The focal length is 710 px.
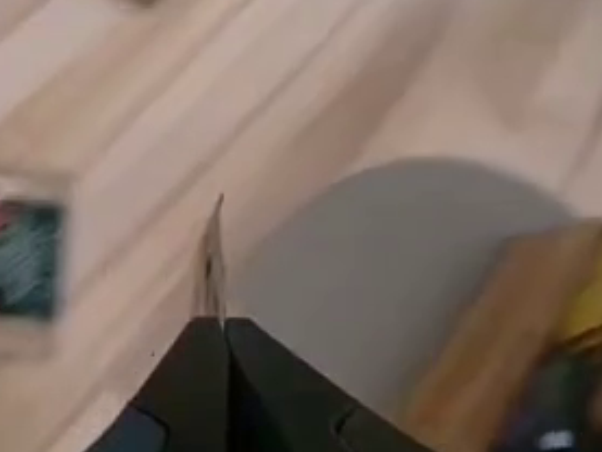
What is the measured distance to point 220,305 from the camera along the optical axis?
0.927 feet

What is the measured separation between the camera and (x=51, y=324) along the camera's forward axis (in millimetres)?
235

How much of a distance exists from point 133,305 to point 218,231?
0.05 metres

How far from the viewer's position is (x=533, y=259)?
37.6 cm

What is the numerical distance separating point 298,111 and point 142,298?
0.401 ft

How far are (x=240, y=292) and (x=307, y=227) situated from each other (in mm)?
49

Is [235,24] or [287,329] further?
[235,24]

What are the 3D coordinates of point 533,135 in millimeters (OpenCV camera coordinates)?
(131, -52, 441)

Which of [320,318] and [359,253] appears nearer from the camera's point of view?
[320,318]

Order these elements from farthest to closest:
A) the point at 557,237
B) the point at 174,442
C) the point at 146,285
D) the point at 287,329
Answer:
the point at 557,237 → the point at 287,329 → the point at 146,285 → the point at 174,442

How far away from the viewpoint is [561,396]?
28.0 cm

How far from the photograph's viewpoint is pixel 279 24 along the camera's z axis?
339 millimetres

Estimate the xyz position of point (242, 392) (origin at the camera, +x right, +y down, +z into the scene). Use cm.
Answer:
(-0.7, 1.9, 8.1)

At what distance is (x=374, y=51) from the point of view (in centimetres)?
37.6

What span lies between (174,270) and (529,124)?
257mm

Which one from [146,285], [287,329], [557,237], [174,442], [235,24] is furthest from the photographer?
[557,237]

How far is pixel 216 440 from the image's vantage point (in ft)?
0.22

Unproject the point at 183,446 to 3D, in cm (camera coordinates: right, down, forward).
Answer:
(-1.1, 2.1, 6.5)

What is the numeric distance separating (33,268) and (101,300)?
29 mm

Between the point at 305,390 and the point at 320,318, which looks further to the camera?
the point at 320,318

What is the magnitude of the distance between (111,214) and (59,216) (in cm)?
2.3

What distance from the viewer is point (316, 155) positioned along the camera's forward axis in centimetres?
33.3

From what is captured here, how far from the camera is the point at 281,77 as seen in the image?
0.33 meters
